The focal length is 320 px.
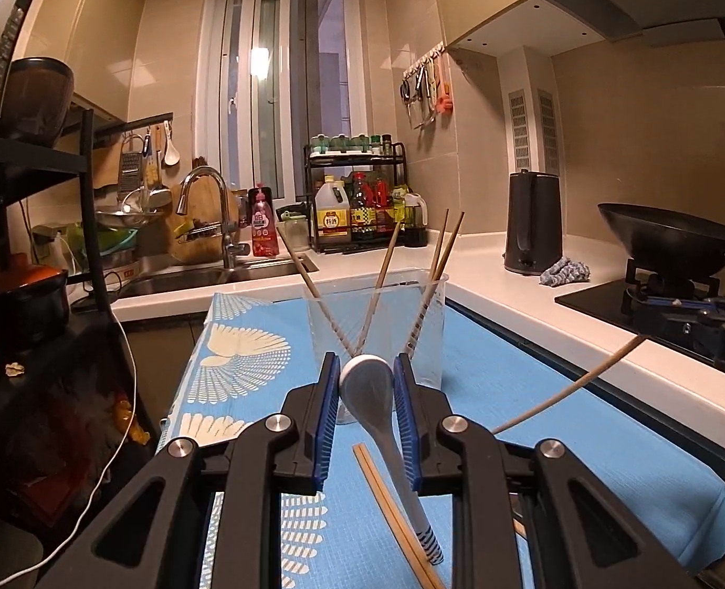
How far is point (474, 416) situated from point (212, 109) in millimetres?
1507

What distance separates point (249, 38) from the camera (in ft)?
3.58

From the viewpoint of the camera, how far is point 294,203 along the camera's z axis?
53.35 inches

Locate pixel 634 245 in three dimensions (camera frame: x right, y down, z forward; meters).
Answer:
(0.476, -0.079, 0.410)

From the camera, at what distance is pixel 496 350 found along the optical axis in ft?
1.54

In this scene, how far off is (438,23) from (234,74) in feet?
3.05

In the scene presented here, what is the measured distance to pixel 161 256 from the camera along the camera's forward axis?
113.4 cm

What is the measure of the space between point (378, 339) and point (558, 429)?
227 mm

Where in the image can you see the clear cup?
(375, 316)

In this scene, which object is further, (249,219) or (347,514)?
(249,219)

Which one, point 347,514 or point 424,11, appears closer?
point 347,514

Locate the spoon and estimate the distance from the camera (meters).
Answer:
[367, 391], 0.123 meters

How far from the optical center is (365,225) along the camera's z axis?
1.20m

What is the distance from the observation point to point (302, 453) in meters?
0.07

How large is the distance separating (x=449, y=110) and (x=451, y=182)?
0.25 meters

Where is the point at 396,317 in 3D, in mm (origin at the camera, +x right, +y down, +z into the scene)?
(35, 24, 333)

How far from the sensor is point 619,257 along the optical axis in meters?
0.73

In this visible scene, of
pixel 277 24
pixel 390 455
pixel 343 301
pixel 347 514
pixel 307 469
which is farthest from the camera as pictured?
pixel 277 24

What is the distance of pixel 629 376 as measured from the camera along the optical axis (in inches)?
10.98
